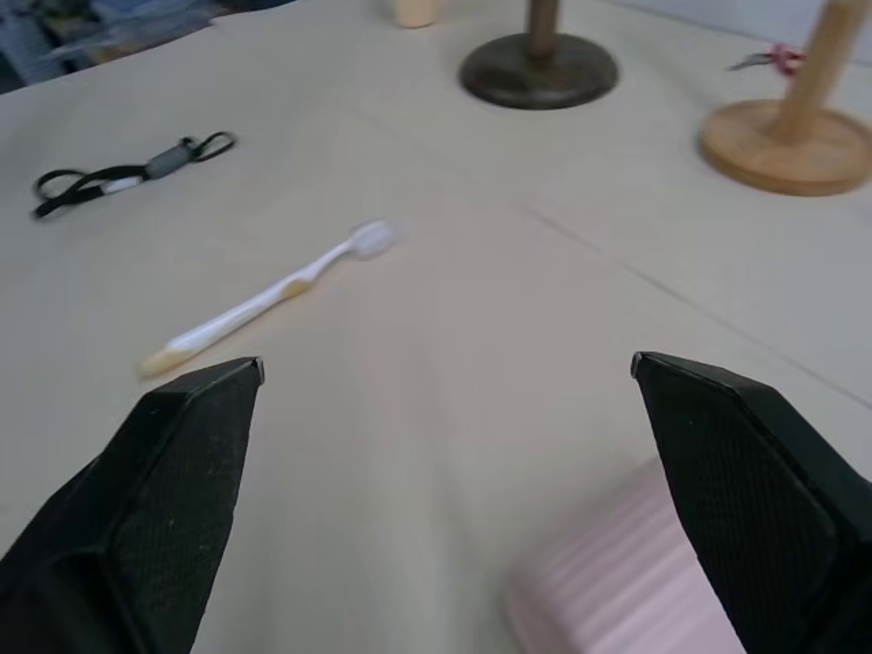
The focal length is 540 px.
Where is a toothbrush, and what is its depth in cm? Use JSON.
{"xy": [371, 239], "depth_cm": 36.5}
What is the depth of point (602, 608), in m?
0.155
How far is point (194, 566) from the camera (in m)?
0.071
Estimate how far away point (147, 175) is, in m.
0.440
